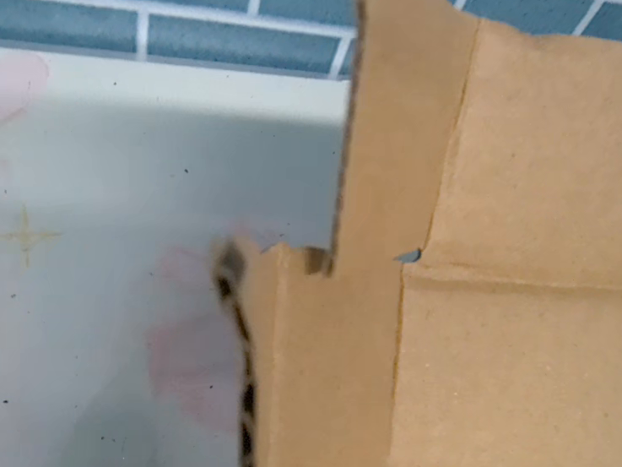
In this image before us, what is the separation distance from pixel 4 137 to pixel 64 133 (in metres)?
0.028

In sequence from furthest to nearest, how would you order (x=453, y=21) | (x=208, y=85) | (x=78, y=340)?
(x=208, y=85)
(x=78, y=340)
(x=453, y=21)

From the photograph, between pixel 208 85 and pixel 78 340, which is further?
pixel 208 85

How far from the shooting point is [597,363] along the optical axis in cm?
16.3

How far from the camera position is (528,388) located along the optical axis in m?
0.156

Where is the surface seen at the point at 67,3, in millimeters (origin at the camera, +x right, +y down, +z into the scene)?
(-142, -117, 349)

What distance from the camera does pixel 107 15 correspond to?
1.175 ft

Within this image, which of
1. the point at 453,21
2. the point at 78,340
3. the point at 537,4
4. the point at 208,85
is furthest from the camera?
the point at 537,4

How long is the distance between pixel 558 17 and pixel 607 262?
31.3cm

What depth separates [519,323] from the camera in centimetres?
15.4

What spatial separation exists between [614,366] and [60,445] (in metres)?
0.182

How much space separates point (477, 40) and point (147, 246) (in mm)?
177

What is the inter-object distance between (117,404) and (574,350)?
0.514 feet

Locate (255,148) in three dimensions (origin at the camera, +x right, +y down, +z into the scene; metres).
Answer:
(-0.033, -0.038, 0.321)

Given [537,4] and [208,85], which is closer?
[208,85]

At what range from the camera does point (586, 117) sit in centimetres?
14.2

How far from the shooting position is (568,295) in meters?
0.159

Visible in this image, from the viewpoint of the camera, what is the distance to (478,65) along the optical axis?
126mm

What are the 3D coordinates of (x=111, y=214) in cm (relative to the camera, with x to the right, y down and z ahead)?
(-9.5, -0.7, 26.6)

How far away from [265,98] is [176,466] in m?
0.212

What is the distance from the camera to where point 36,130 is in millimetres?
285

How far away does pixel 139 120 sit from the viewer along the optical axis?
30.9 cm
